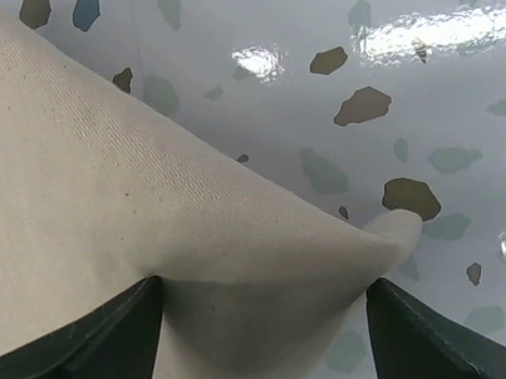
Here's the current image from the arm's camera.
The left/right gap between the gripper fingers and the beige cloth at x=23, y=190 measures 85 mm to the left.
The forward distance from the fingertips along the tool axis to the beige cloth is 39 mm.
